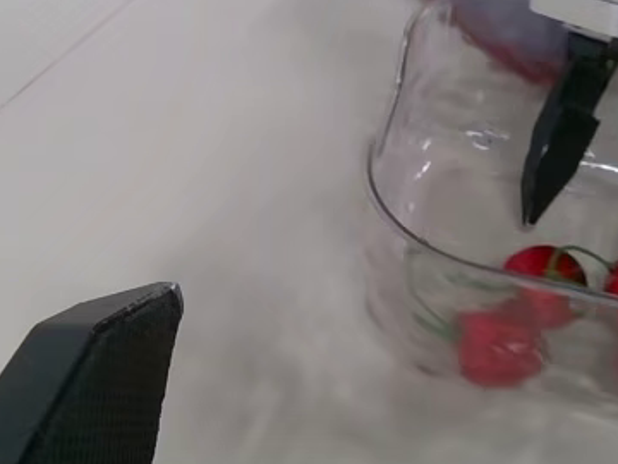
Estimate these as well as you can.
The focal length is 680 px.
Along the optical axis, the point at (363, 389) is offset behind the point at (18, 394) by 16.5 cm.
Along the optical axis, the point at (392, 389) is offset behind the point at (148, 408) by 14.4 cm.
Along the optical axis, the point at (316, 14) is offset behind the point at (57, 420) by 32.0 cm.
Measured from the camera, the point at (227, 415) is 22.3 cm away.
The vector from the point at (18, 394) to the point at (57, 420) has a length of 0.6 cm.
The real-world distance between the point at (363, 389) and the point at (227, 415) is approximately 4.7 cm.
